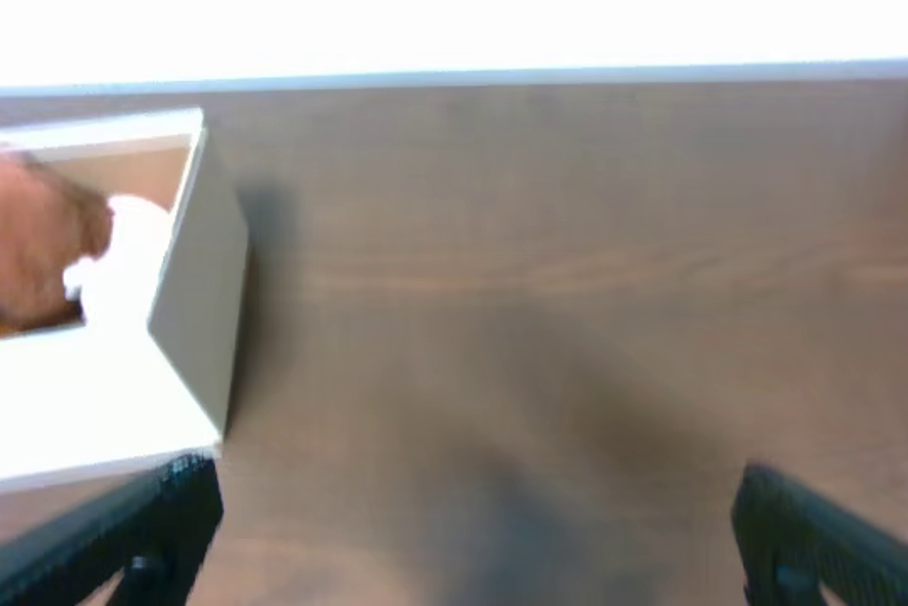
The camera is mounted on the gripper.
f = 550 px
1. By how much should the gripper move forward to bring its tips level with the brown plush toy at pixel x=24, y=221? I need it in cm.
22.1
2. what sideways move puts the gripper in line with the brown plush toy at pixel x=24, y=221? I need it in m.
left 0.252
